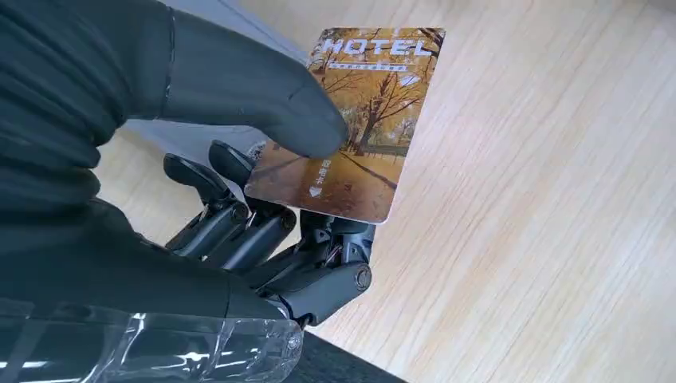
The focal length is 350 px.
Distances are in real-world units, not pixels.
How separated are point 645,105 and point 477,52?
0.524 feet

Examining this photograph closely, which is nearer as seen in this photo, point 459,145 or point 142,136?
point 142,136

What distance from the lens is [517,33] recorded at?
0.246 metres

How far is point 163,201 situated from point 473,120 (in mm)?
215

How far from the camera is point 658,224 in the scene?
0.301 metres

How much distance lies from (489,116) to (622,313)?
0.730ft

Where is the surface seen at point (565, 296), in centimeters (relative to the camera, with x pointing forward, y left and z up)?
(28.7, -19.1, -8.6)

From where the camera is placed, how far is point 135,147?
0.199 m

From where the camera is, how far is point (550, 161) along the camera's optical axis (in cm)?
26.7

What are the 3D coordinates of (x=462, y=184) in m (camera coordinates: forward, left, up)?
(0.254, -0.092, 0.007)

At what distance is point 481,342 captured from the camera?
0.274 metres

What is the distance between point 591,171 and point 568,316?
0.406 ft

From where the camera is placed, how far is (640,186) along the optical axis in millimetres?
291

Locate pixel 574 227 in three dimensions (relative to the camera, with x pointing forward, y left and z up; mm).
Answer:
(281, -194, -27)

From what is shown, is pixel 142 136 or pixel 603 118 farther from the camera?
pixel 603 118

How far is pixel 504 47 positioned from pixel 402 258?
168 millimetres

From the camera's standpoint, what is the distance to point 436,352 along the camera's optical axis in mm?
265

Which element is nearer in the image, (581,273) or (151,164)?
(151,164)

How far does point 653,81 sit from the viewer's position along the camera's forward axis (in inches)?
10.93

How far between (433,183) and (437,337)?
4.69 inches

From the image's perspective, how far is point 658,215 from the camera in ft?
0.982
